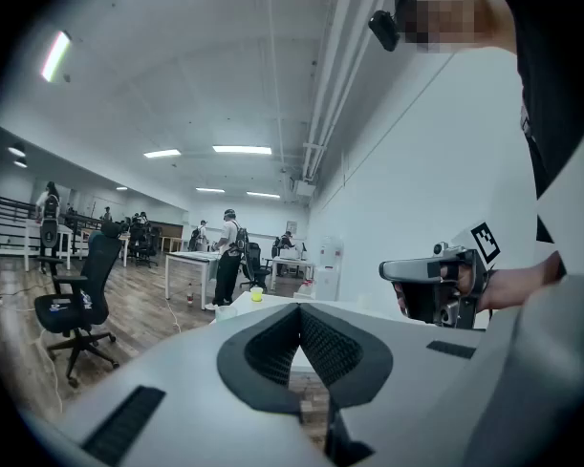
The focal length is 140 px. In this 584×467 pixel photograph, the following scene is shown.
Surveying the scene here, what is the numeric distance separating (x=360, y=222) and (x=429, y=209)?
0.85 m

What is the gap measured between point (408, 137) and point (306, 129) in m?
2.55

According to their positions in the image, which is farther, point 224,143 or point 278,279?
point 278,279

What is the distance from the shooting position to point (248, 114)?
2357 millimetres

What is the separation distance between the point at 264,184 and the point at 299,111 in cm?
334.8

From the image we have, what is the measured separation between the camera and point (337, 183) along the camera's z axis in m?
2.39

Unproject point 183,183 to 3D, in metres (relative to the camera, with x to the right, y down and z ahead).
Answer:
(-4.330, -1.990, 4.869)

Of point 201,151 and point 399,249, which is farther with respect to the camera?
point 201,151

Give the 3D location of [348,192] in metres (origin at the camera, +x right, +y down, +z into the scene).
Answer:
(0.778, -0.572, 1.875)

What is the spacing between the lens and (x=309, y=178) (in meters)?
3.29

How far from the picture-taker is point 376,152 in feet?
3.81

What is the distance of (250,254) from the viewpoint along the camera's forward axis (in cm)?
326.4

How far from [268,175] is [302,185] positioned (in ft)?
4.94

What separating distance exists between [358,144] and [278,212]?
4.18m

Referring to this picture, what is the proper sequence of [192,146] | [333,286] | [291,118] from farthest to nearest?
[192,146] → [291,118] → [333,286]

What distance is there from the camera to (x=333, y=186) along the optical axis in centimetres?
266.0

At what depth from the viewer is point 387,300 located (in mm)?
829

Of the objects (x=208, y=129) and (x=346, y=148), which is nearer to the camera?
(x=346, y=148)

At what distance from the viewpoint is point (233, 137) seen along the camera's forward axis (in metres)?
3.00

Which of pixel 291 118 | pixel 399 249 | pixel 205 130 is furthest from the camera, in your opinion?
pixel 205 130

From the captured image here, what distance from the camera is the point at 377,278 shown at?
1009 millimetres

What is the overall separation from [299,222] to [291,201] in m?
0.85

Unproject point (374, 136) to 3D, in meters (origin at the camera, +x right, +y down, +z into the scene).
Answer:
(0.831, -0.999, 1.182)
